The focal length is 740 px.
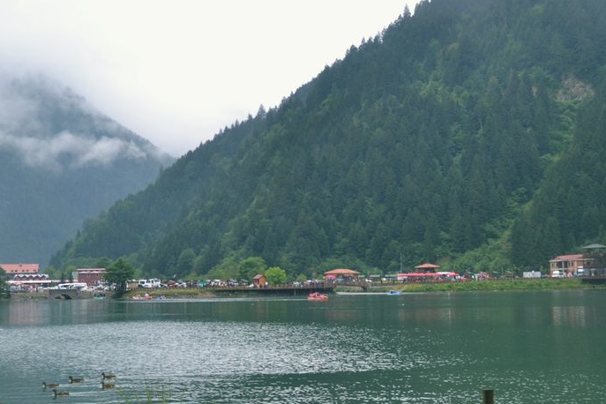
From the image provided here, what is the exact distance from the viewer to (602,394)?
34.1 m

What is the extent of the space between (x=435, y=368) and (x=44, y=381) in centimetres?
2354

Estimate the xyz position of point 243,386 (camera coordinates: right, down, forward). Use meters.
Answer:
(-3.25, 10.25, 40.74)

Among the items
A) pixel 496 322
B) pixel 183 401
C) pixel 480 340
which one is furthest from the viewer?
pixel 496 322

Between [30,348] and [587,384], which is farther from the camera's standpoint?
[30,348]

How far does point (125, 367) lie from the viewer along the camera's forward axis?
51.1m

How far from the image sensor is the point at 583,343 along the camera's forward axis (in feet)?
182

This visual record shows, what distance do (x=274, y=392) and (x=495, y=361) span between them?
16.5 meters

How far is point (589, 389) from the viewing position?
35.7 m

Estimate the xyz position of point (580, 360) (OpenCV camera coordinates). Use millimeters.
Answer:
(17539, 10038, 46174)

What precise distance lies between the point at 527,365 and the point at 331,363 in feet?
41.9

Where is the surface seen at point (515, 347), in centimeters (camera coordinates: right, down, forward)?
(1597, 1095, 5502)

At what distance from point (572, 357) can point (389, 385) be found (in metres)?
15.3

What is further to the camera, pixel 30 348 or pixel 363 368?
pixel 30 348

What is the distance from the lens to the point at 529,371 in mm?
42121

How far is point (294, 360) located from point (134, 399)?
17655 mm

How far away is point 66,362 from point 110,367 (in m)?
5.80

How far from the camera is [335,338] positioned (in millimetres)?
68438

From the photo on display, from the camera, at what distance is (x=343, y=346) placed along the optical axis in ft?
199

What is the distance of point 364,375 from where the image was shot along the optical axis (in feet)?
143

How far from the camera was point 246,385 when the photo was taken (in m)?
41.4

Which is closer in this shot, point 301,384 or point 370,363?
point 301,384

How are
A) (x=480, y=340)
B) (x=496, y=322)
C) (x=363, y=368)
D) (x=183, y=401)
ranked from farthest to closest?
(x=496, y=322) → (x=480, y=340) → (x=363, y=368) → (x=183, y=401)
